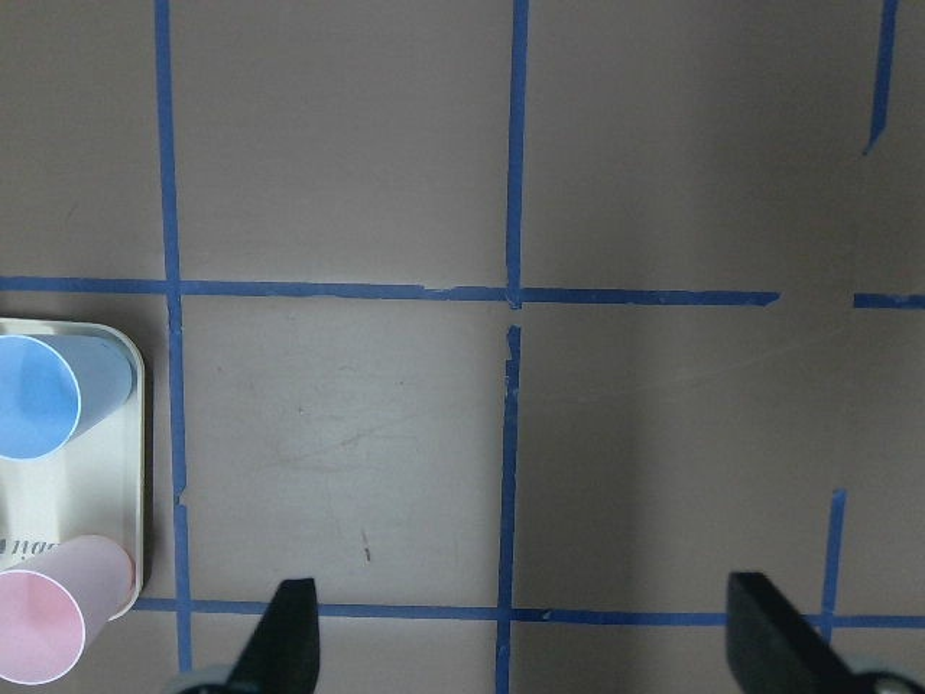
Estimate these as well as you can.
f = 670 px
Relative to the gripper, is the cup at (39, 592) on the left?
Yes
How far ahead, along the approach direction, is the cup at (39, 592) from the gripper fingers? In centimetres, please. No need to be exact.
28 centimetres
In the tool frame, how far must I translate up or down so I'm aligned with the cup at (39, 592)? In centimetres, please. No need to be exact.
Down 14 centimetres
